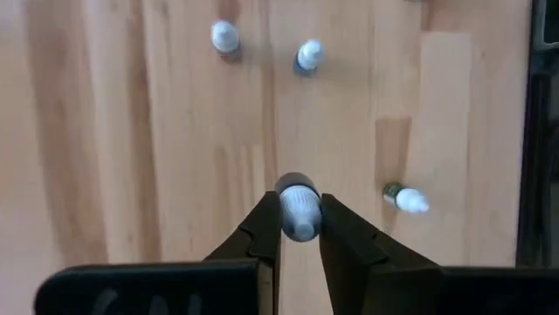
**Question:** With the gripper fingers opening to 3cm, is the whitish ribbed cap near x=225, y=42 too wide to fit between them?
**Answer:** no

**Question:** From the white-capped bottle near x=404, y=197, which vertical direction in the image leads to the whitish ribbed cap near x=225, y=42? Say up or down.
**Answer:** up

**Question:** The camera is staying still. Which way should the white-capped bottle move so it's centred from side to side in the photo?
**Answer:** left

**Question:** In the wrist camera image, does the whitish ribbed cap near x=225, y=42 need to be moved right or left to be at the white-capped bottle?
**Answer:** right

